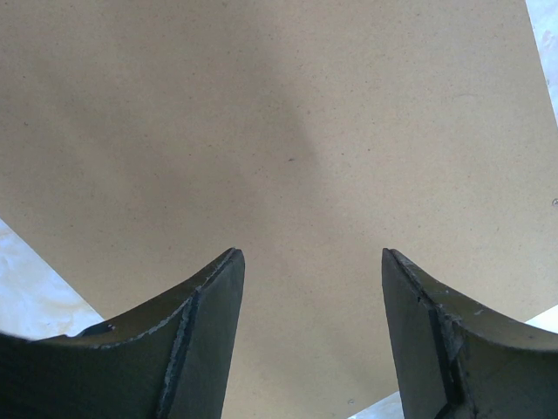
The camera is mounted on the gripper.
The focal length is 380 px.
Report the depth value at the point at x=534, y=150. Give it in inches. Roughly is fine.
about 9 in
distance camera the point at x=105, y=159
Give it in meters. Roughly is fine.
about 0.21 m
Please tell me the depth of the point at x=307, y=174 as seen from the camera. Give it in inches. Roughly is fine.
about 9 in
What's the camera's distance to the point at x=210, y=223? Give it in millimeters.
about 228 mm
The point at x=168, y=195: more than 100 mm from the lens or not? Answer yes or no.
yes
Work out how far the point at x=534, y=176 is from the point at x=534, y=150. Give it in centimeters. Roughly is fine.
about 2 cm
